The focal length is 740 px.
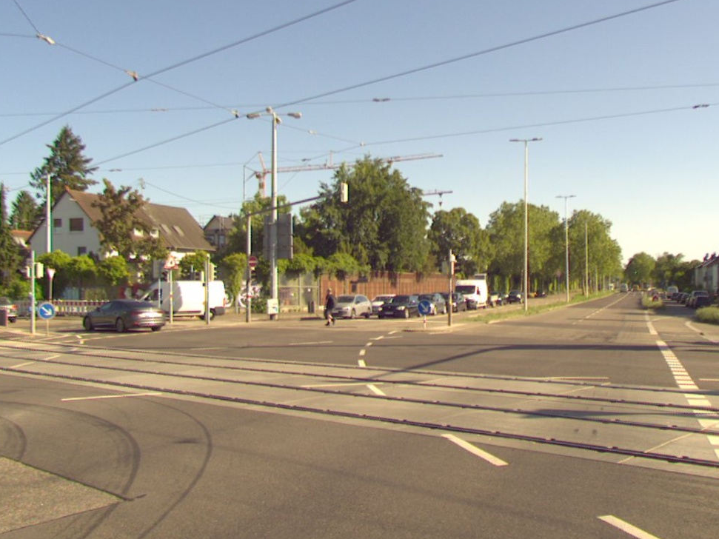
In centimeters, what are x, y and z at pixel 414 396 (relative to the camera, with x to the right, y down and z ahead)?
(82, 182, 1085)

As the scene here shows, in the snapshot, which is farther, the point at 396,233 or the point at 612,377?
the point at 396,233

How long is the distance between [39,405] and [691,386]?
9.71 meters

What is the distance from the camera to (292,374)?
1466 cm

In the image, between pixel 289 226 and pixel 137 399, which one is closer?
pixel 137 399

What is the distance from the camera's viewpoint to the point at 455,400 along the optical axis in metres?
10.2

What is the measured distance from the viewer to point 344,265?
63.9 m

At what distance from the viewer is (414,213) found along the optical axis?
240ft

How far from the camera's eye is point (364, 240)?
70717mm

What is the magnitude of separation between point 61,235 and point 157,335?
4763 cm

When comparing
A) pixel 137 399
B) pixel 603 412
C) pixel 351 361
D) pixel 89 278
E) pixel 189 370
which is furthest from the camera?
pixel 89 278

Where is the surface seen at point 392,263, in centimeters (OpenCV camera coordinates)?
(321, -54, 7164)

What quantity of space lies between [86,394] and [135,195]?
162ft

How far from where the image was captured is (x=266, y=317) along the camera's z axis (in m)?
44.8

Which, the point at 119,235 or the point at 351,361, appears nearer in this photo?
the point at 351,361

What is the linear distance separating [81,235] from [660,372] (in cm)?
6835

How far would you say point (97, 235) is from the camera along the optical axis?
7254 cm

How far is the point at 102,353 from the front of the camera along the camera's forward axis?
2223cm

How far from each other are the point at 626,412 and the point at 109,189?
2199 inches

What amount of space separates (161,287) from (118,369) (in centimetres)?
3028

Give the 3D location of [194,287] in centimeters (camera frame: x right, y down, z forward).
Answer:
(-1041, 113, 4703)

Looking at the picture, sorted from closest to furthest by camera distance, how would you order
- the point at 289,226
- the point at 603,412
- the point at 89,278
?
the point at 603,412 < the point at 289,226 < the point at 89,278

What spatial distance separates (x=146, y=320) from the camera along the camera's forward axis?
30.1 metres
